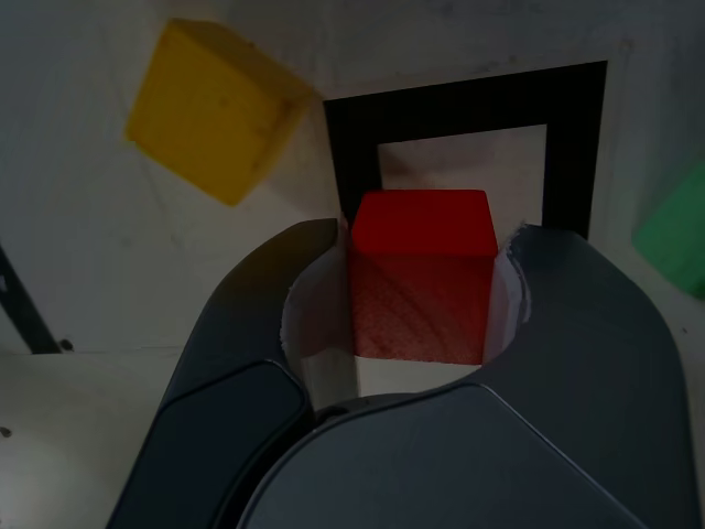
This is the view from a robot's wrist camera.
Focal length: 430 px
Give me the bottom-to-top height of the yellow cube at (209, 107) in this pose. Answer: It's 4.1 cm tall.
